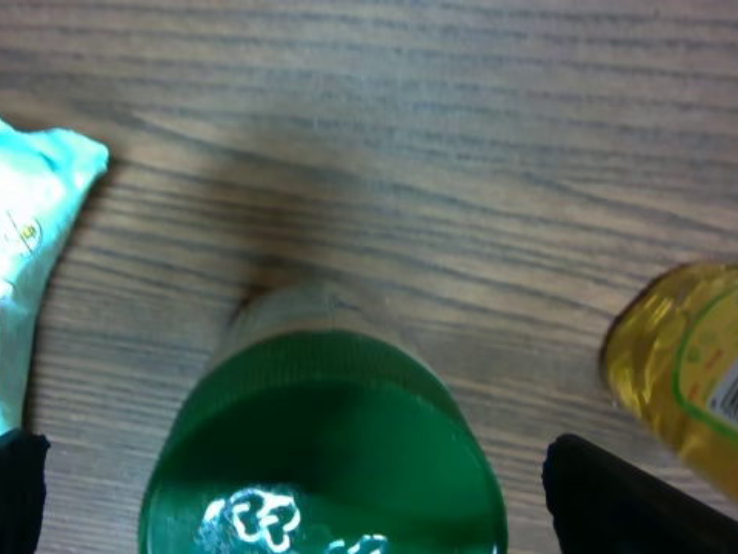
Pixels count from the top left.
The yellow bottle at (703, 356) lies ahead of the gripper tips, along the gripper axis, by 4 cm.
With the gripper as reference, the yellow bottle at (703, 356) sits to the right.
The green-lidded jar at (323, 460) sits 3 cm from the gripper's fingertips.
